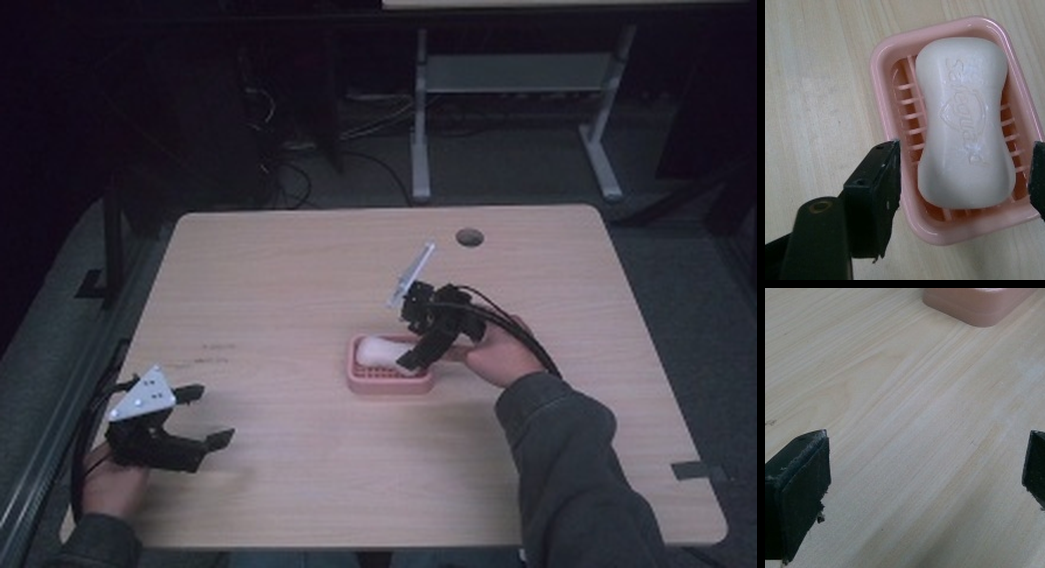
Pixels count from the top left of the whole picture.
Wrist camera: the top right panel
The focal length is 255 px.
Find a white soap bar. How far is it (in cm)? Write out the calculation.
Pixel: (965, 123)
Edges: (963, 37), (967, 209)
Span in pixels = sqrt((967 - 963)**2 + (209 - 37)**2) = 172 px
Real span ~ 8.8 cm
Depth = focal length * real span / span in pixels = 255 * 8.8 / 172 = 13.0 cm
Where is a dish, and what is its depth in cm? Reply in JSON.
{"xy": [881, 70], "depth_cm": 14.3}
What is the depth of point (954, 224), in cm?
13.6
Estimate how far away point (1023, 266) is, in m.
0.161
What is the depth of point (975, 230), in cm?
13.4
